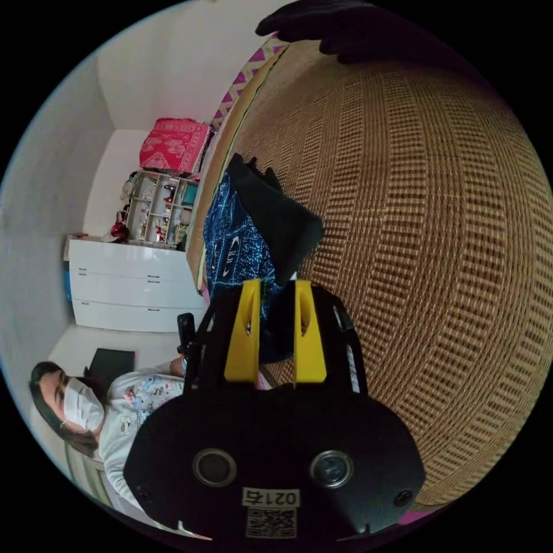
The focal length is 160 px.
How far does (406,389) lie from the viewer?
0.105m

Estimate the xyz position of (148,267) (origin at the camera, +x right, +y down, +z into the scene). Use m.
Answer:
(-2.089, -0.228, 2.123)

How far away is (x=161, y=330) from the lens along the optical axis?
2.468 metres

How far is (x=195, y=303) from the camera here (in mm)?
2716

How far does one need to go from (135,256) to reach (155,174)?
4.900 feet

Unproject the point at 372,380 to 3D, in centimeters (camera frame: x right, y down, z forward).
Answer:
(9.7, 10.2, 13.5)

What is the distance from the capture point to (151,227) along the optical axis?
7.891ft

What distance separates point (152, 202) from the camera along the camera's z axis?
2.186 metres

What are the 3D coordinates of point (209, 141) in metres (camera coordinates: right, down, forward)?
(-1.172, -2.337, 1.993)

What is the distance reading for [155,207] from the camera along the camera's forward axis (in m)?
2.294

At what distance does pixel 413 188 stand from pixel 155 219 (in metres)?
3.493

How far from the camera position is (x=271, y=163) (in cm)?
32.2

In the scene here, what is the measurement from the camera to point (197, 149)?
193.8cm

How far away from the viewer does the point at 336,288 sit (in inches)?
7.23
